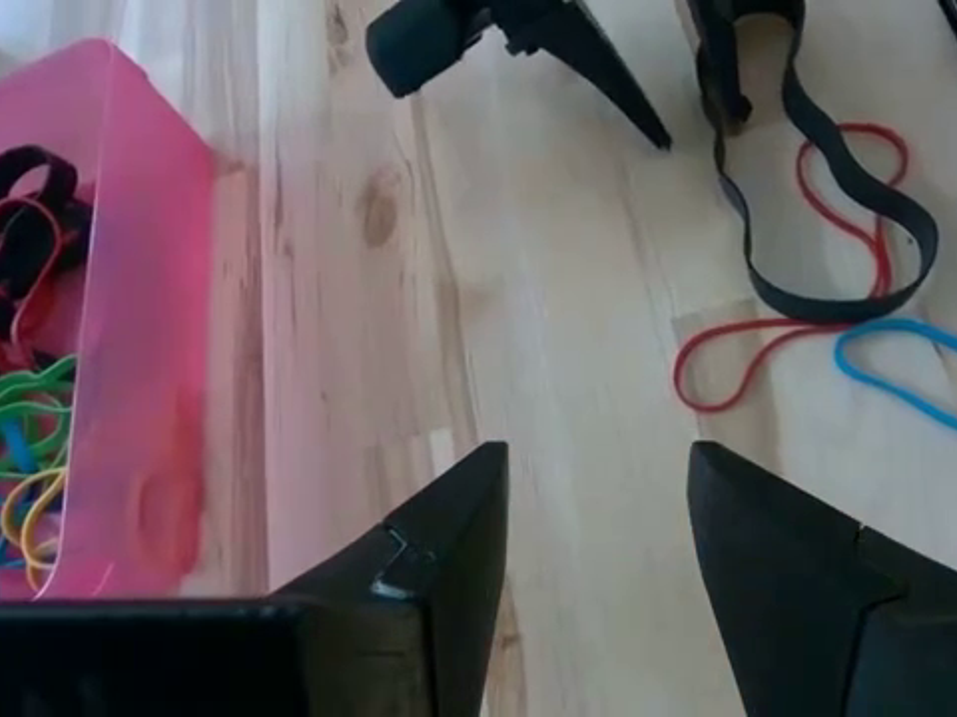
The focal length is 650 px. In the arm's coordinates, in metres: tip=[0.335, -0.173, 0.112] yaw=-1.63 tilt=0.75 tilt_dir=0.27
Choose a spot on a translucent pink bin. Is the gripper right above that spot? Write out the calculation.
Translucent pink bin: at (80, 106)
Going straight down, the gripper lands at: (690, 541)
Gap right in the image ≈ -0.288 m
Gap up in the image ≈ 0.221 m
Image right, in the arm's axes = (cos(yaw), sin(yaw)) = (cos(-1.63), sin(-1.63)) = (-0.059, -0.998)
Image up, in the arm's axes = (-sin(yaw), cos(yaw)) = (0.998, -0.059)
Move = gap right × image right + gap up × image up = -0.288 × (-0.059, -0.998) + 0.221 × (0.998, -0.059) = (0.238, 0.274) m
Goal = tip + move = (0.335, -0.173) + (0.238, 0.274) = (0.573, 0.101) m
Length of the move = √(0.238² + 0.274²) = 0.363 m
Lined up (within 0.02 m)? 0.363 ≥ 0.02, so no
